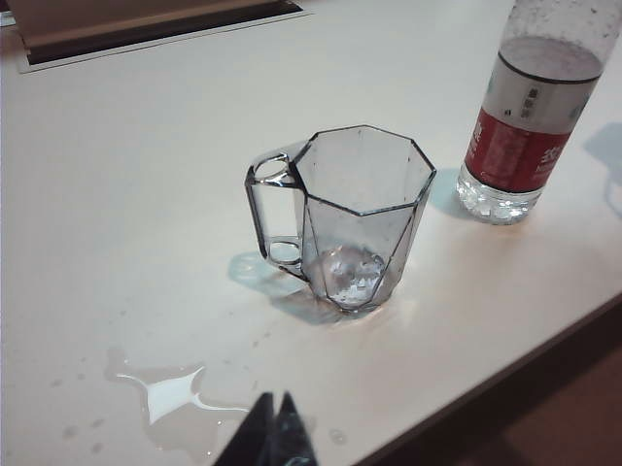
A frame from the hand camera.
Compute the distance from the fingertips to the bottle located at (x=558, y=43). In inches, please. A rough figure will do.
11 inches
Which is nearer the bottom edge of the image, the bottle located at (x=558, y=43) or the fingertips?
the fingertips
